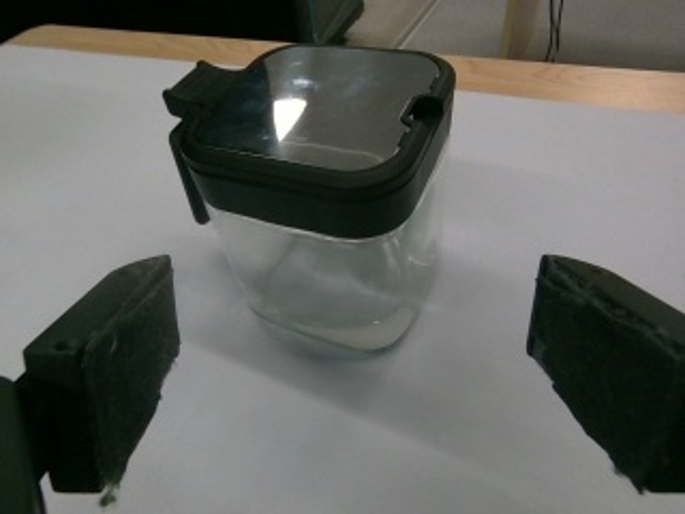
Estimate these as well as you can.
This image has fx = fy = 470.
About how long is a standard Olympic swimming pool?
A standard Olympic swimming pool is 50 metres long.
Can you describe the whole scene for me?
A clear container with a black-rimmed lid stands on a white surface with a wood-coloured edge behind it. Two dark, worn gripper fingers reach in from the left and right sides. A bright reflection shows on the top of the lid.
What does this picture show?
It shows a see-through container with a black-rimmed lid on a white surface, between two dark gripper fingers.
How far away from the viewer does the jar at (324, 202) sit?
0.122 m
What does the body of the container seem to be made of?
It seems to be made of clear glass or plastic.
Which is the closer of the two, the surface at (407, 410) or the surface at (360, 129)?
The surface at (360, 129)
How far does the camera sit from the surface at (418, 412)?
0.165 m
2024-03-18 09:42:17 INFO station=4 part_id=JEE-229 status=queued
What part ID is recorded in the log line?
The part ID is JEE-229.
